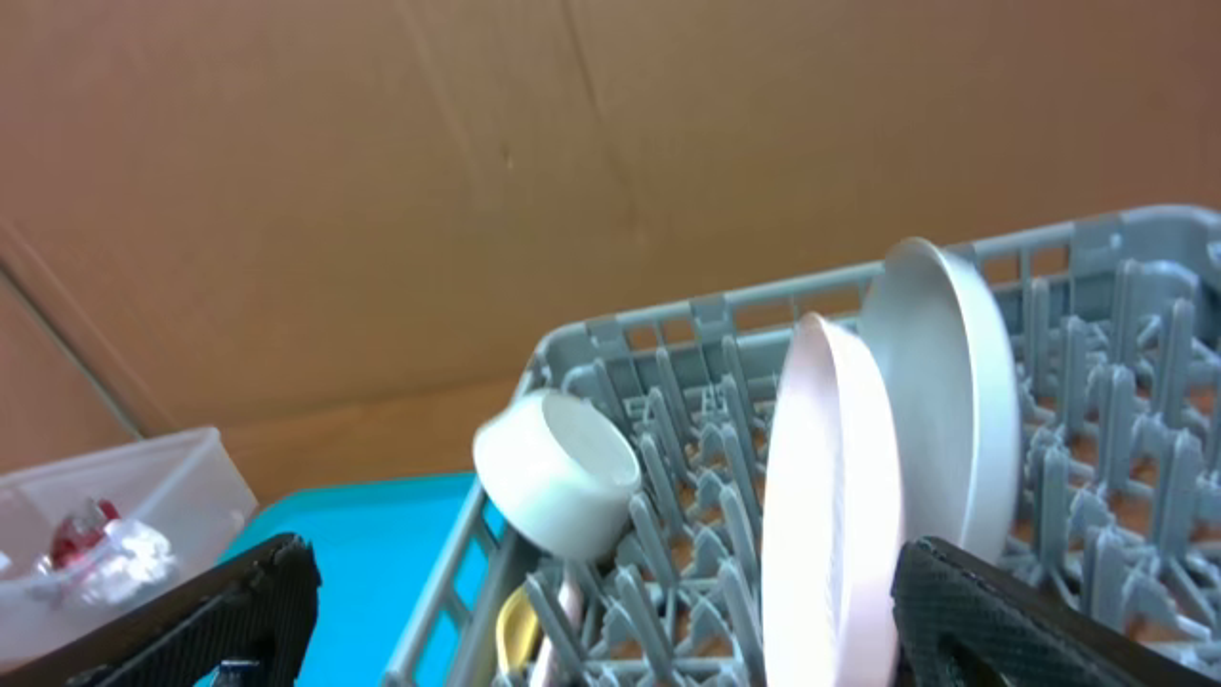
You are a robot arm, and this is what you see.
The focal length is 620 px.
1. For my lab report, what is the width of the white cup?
10.6 centimetres
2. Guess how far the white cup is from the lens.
35.9 centimetres
